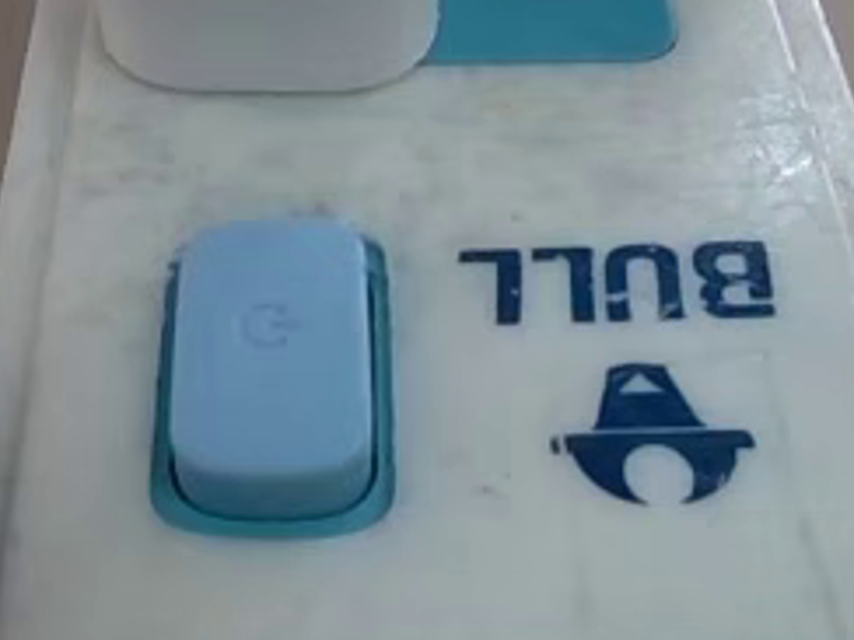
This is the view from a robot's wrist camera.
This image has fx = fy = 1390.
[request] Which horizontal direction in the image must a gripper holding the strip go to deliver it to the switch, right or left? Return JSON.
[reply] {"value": "left"}
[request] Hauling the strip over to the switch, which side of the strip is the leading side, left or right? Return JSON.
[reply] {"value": "left"}
